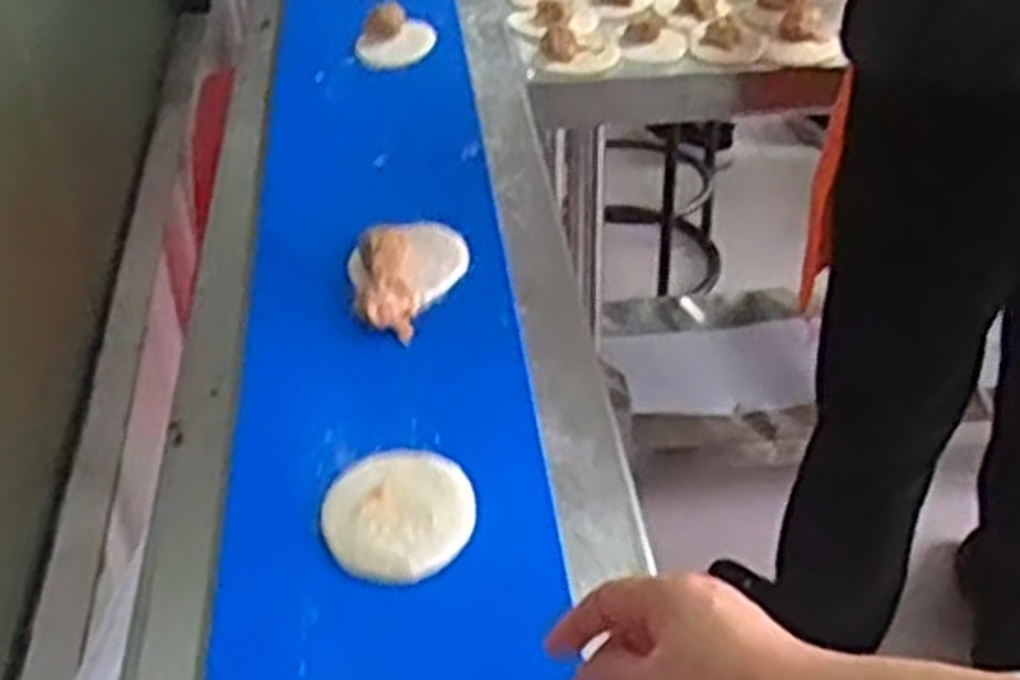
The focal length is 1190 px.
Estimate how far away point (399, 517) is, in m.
0.71
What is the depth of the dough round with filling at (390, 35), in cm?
125.9
